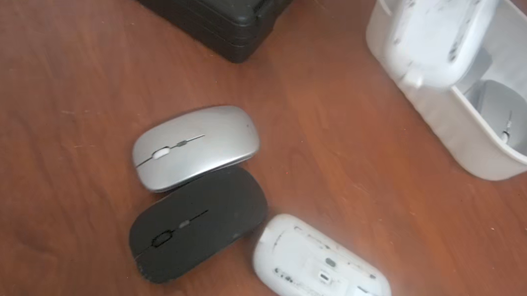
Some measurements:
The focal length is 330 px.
Q: how big is the silver mouse located at (208, 139) lengthwise
a. 4.2 inches
b. 6.0 inches
c. 3.0 inches
A: a.
